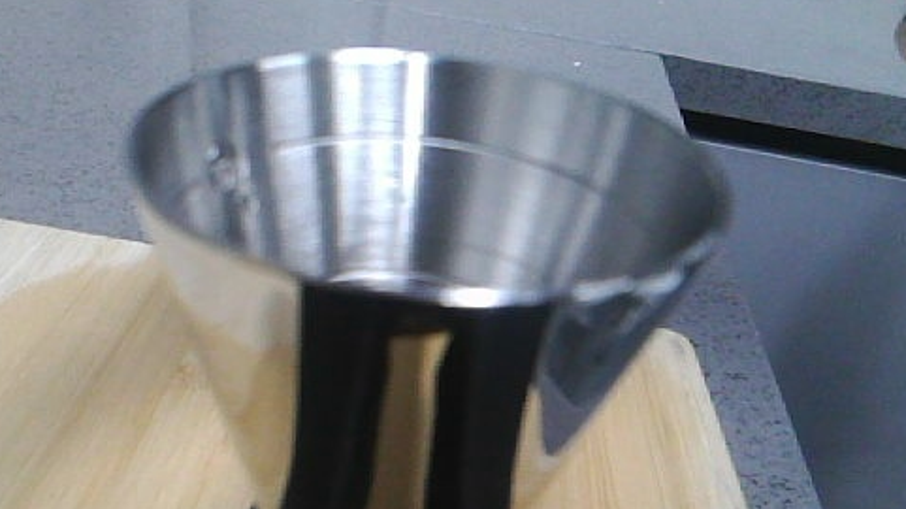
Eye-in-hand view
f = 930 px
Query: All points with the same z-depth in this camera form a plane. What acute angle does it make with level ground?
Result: 62°
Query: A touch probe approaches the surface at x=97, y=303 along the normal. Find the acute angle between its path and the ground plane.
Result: 90°
